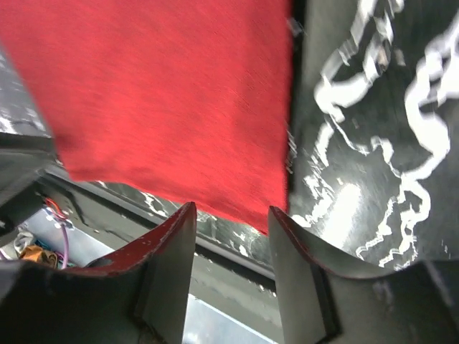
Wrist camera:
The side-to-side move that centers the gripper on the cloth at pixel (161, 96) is 1.9 in left.
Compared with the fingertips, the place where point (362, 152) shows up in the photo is higher.
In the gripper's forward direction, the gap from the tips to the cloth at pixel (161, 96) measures 3.5 in.
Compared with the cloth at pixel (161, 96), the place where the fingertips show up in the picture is lower.
